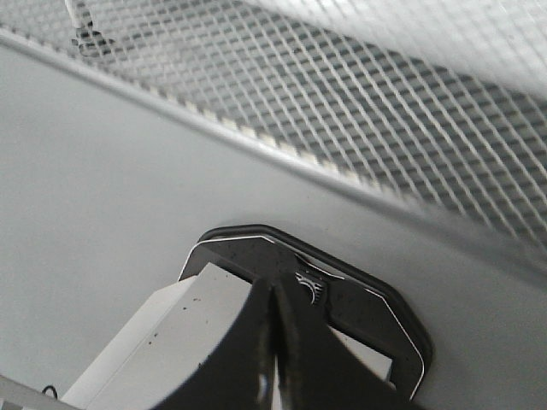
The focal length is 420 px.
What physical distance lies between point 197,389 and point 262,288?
41 mm

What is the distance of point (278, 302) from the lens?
96 mm

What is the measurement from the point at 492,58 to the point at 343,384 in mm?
180

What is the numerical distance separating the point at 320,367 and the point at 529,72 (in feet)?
0.590

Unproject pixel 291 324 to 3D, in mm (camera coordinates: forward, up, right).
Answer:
(87, -26, 4)

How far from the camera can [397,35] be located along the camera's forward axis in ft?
0.676

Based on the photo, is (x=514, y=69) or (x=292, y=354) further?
(x=514, y=69)

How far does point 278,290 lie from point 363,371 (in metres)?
0.036

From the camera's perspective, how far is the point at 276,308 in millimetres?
94

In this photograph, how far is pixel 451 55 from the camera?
0.200m

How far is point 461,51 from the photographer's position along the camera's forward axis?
19.7cm

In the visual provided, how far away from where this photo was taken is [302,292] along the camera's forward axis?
0.335 feet

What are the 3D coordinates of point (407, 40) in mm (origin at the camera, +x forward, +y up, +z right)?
(205, 75, 66)

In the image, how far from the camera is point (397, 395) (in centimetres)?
6.3

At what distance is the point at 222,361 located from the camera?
7.4 centimetres

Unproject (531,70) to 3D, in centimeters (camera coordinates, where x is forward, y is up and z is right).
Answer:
(18.8, 5.5, 11.5)

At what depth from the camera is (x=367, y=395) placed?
62mm

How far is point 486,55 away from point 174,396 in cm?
19.5
